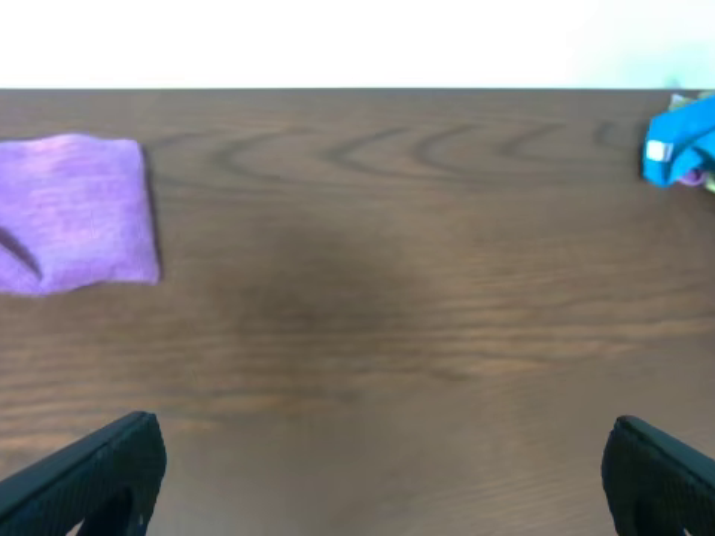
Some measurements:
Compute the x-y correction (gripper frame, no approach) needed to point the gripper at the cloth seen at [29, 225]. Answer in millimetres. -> Move 256 millimetres left and 53 millimetres down.
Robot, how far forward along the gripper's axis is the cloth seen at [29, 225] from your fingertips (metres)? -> Approximately 0.257 metres.
